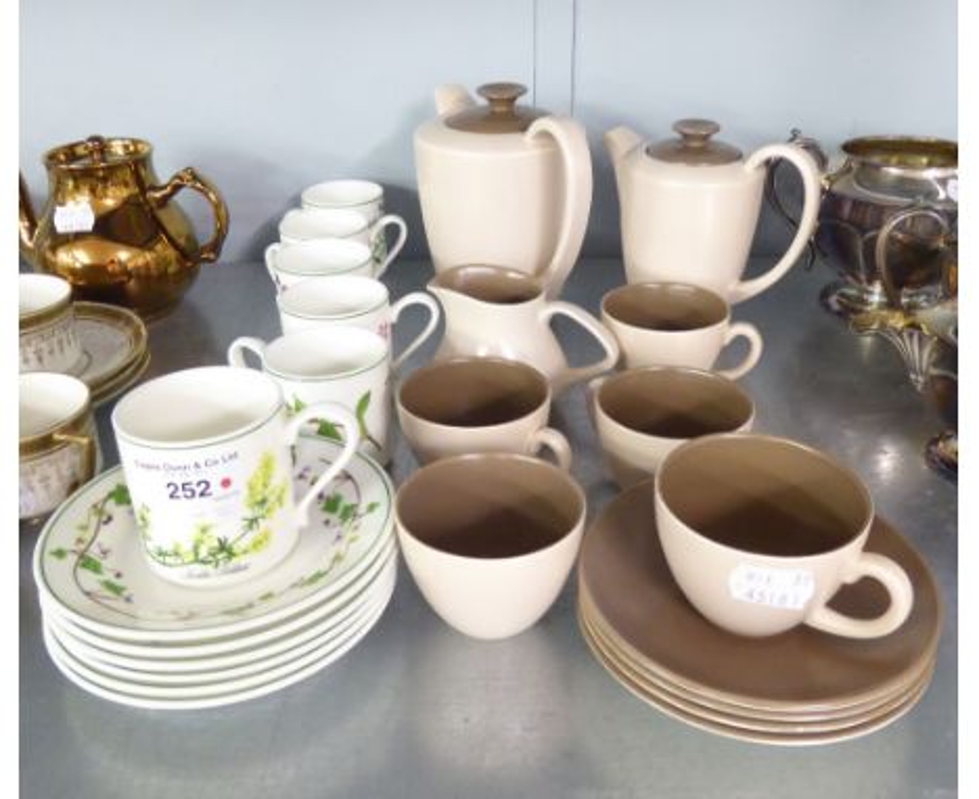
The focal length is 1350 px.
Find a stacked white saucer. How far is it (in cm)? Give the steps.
Location: (214, 622)
Edges: (47, 626), (394, 563)
Apparent span = sqrt((394 - 47)**2 + (626 - 563)**2) = 353 px
Physical span ~ 14.9 cm
Distance = focal length * physical span / apparent span = 1350 * 14.9 / 353 = 57.0 cm
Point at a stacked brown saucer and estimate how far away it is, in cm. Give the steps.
Location: (749, 666)
Edges: (578, 599), (925, 687)
Apparent span = sqrt((925 - 578)**2 + (687 - 599)**2) = 358 px
Physical span ~ 14.6 cm
Distance = focal length * physical span / apparent span = 1350 * 14.6 / 358 = 55.1 cm
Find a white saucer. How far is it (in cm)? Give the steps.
Location: (180, 613)
Edges: (38, 588), (390, 530)
Apparent span = sqrt((390 - 38)**2 + (588 - 530)**2) = 357 px
Physical span ~ 15.6 cm
Distance = focal length * physical span / apparent span = 1350 * 15.6 / 357 = 59.0 cm
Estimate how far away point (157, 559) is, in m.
0.587
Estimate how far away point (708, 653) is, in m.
0.556
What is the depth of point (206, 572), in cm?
58.6
